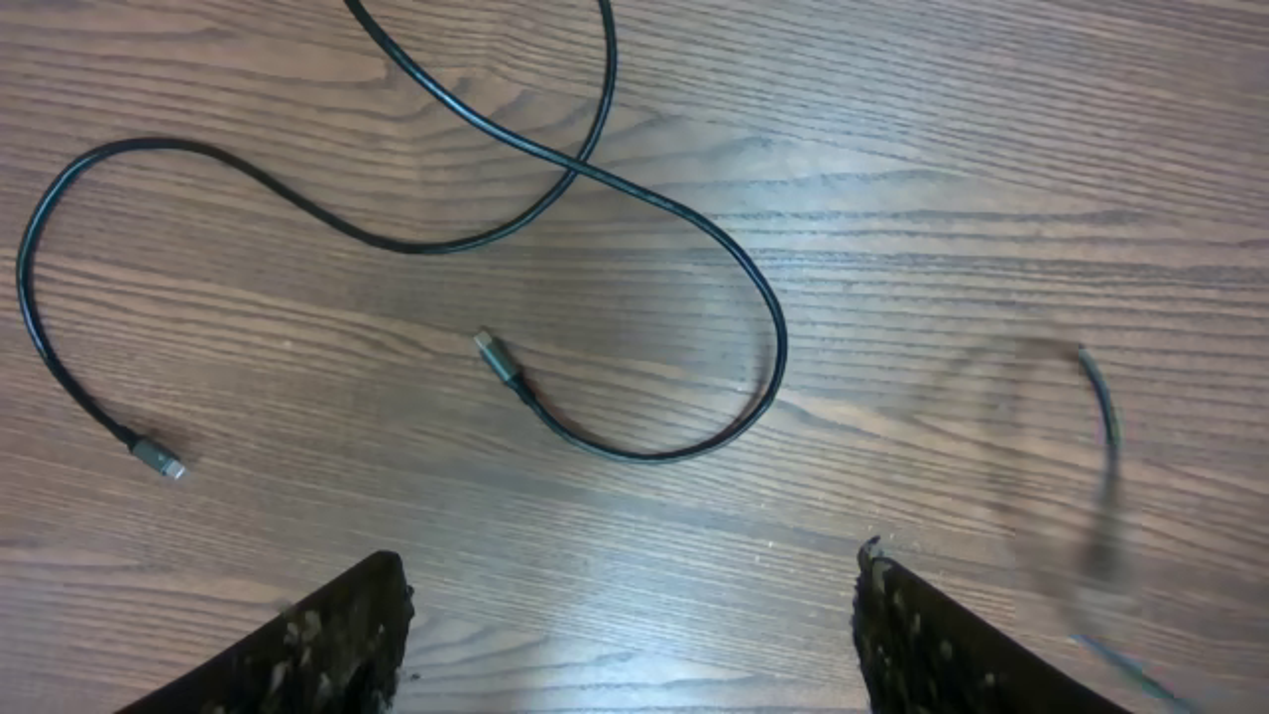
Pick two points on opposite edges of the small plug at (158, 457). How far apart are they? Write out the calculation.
Actual size ≈ 2.8 cm
Edge pixels: (137, 443), (183, 474)
Apparent size = √((183 − 137)² + (474 − 443)²) = 55 px
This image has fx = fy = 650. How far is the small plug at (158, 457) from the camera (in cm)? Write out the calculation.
Distance = focal length × actual size / apparent size = 650 × 2.8 / 55 = 33.1 cm
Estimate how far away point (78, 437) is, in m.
0.34
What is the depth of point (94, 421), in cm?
33.9
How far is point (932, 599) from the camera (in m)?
0.08
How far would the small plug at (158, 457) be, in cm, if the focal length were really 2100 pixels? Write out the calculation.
Distance = focal length × actual size / apparent size = 2100 × 2.8 / 55 = 106.9 cm
